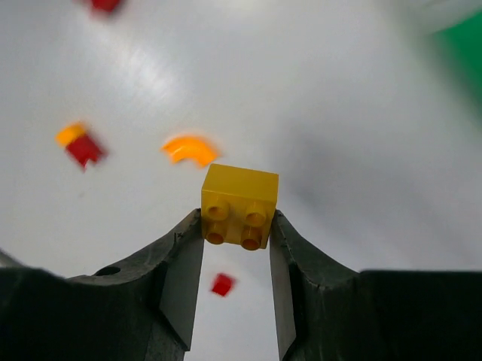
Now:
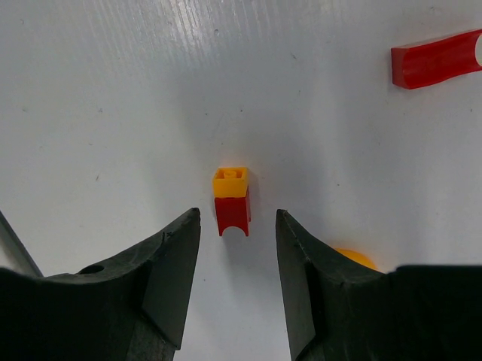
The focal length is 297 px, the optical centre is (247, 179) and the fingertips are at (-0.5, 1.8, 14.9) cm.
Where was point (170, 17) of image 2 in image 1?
out of view
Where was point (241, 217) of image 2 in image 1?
[90, 149]
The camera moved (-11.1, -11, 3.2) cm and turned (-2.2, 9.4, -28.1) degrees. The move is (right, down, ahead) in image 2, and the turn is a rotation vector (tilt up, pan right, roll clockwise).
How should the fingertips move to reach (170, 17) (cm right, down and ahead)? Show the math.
Match in image 1: out of view, so can't triangulate
Depth by eye ≈ 13.1 cm
Right of the camera = (x − centre x) × depth / focal length = (170 − 247) × 13.1 / 297 = -3.4 cm
Down from the camera = (y − centre y) × depth / focal length = (17 − 179) × 13.1 / 297 = -7.1 cm
From the fingertips = (right, down, depth) − fingertips = (-3.4, -7.1, 13.1) − (-0.5, 1.8, 14.9) = (-2.9, -8.9, -1.8) cm
Between the fingers? no
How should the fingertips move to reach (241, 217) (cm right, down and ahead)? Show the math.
Match in image 1: (90, 149)
Lens distortion: small
Without the rotation = (90, 149) rotated by (2.2, -9.4, 28.1) degrees = (62, 43)
Disparity in x = 62 − 241 = -179 px
Pixels from centre = 62 − 247 = -185 px
Depth = (focal length × move right − pixels from centre × move ahead) / disparity = (297 × (-11.1) − (-185) × 3.2) / (-179) = (-3296.7 − (-592)) / (-179) = -2704.7 / (-179) = 15.1 cm
Right of the camera = (x − centre x) × depth / focal length = (241 − 247) × 15.1 / 297 = -0.3 cm
Down from the camera = (y − centre y) × depth / focal length = (217 − 179) × 15.1 / 297 = 1.9 cm
From the fingertips = (right, down, depth) − fingertips = (-0.3, 1.9, 15.1) − (-0.5, 1.8, 14.9) = (0.2, 0.1, 0.2) cm
Between the fingers? yes
